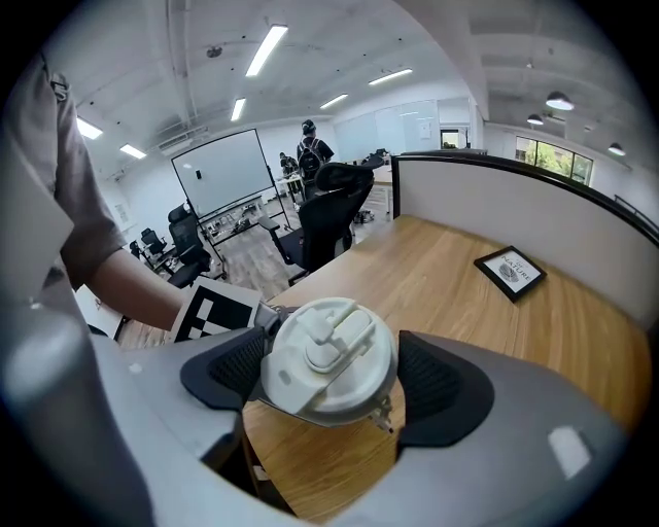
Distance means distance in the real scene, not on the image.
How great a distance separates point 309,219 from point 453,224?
2.012 ft

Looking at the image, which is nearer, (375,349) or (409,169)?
(375,349)

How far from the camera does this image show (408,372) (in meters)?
0.064

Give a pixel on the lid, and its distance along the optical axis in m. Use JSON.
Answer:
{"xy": [327, 360], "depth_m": 0.081}

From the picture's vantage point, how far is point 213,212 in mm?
1816

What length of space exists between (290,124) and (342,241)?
5.289 metres

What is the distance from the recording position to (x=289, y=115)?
3854 millimetres

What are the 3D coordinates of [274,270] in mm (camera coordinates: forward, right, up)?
(1814, -657, -150)

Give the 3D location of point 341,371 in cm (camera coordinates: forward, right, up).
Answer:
(8.0, 0.8, -6.7)

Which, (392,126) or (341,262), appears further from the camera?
(392,126)

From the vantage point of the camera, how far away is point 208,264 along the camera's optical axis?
5.081ft

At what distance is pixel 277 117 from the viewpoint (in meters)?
3.712

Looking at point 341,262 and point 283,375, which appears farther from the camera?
point 341,262

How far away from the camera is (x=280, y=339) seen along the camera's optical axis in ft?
0.325

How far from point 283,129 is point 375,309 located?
5.763m

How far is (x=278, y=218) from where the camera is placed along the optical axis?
10.402ft

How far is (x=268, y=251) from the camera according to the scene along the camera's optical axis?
222.8 centimetres

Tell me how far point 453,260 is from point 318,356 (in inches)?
17.91
